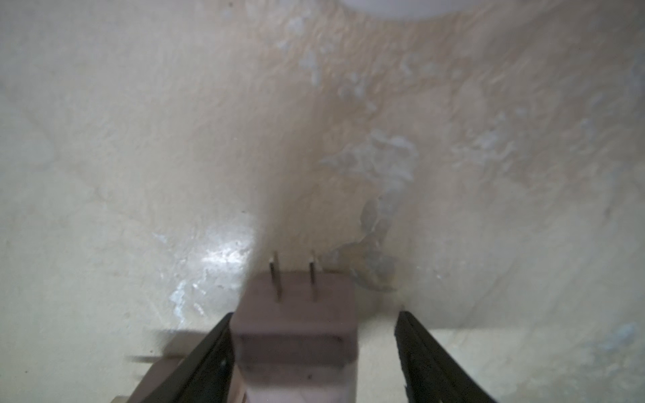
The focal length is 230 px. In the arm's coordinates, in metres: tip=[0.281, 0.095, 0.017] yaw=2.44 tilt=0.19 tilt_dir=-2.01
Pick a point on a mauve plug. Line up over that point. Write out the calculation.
Mauve plug: pixel (299, 321)
Spot straight below the gripper: (320, 329)
Error right in the picture ≈ -0.006 m
Error up in the picture ≈ 0.020 m
Picture right, in the arm's axes = (cos(yaw), sin(yaw)) = (cos(2.44), sin(2.44)) = (-0.764, 0.645)
Picture up, in the arm's axes = (-sin(yaw), cos(yaw)) = (-0.645, -0.764)
Move = error right × picture right + error up × picture up = -0.006 × (-0.764, 0.645) + 0.020 × (-0.645, -0.764) = (-0.008, -0.019) m
New position = tip + move = (0.281, 0.095) + (-0.008, -0.019) = (0.273, 0.076) m
Distance to move = √((-0.008)² + (-0.019)²) = 0.021 m
Lined up to begin with (within 0.02 m)? 0.021 ≥ 0.02, so no
